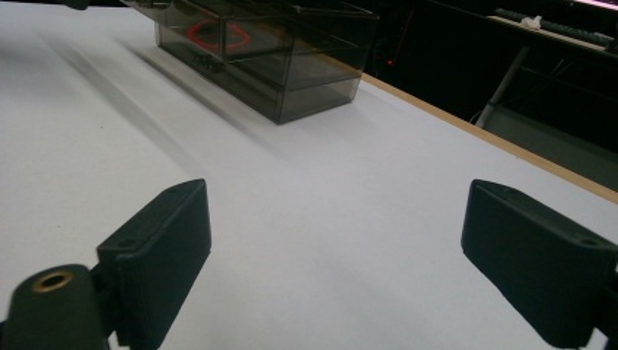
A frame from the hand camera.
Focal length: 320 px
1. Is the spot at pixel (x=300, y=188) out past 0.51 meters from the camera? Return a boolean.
False
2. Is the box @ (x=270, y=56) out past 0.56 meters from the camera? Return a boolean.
False
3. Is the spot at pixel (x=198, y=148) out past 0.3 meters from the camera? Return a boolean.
False
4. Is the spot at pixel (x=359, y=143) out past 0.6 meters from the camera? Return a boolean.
False
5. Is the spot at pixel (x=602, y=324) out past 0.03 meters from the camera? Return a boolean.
True
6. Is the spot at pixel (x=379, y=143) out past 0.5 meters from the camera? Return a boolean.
False
